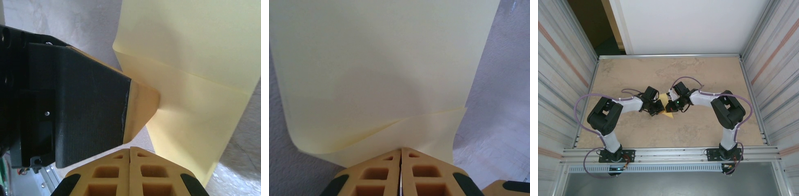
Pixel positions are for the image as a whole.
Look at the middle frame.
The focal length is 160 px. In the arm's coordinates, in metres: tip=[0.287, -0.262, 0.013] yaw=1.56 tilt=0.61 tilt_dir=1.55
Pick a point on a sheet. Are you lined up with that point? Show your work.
Sheet: pixel (383, 61)
Going straight down, the gripper lands at: (399, 155)
Gap right in the picture: about -0.009 m
Gap up in the picture: about 0.057 m
Picture right, in the arm's axes = (cos(yaw), sin(yaw)) = (cos(1.56), sin(1.56)) = (0.011, 1.000)
Picture up, in the arm's axes = (-sin(yaw), cos(yaw)) = (-1.000, 0.011)
Move = gap right * picture right + gap up * picture up = -0.009 * (0.011, 1.000) + 0.057 * (-1.000, 0.011) = (-0.057, -0.008) m
Goal = tip + move = (0.287, -0.262) + (-0.057, -0.008) = (0.230, -0.270) m
Length of the move = sqrt((-0.057)^2 + (-0.008)^2) = 0.058 m
Lined up (within 0.02 m)? 0.058 >= 0.02, so no
